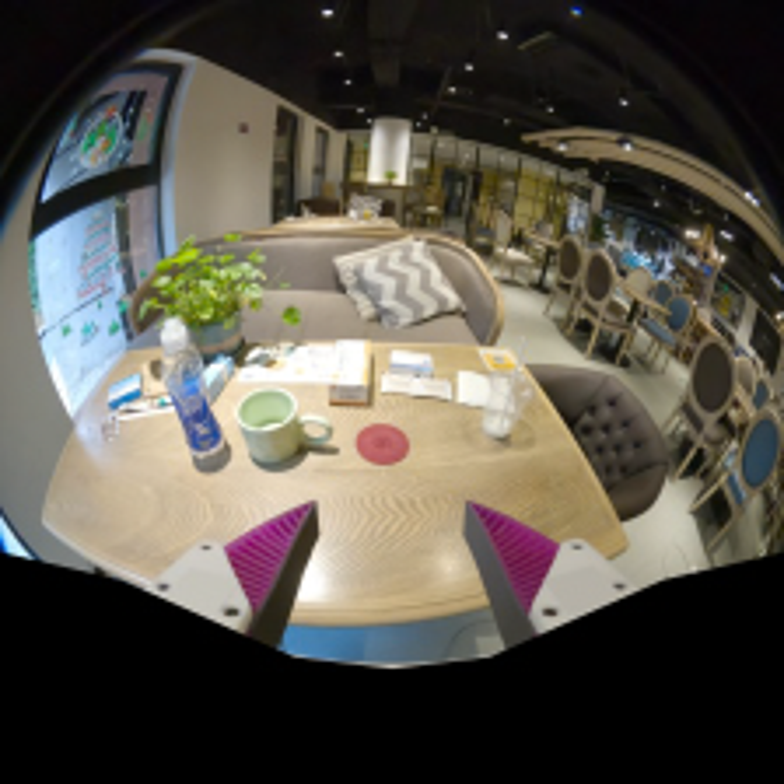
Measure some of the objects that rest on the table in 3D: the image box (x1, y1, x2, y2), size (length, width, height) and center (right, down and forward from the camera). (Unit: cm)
1. light green mug: [234, 388, 332, 462]; [14.9, 10.7, 8.0]; [-18.0, 5.3, 47.7] cm

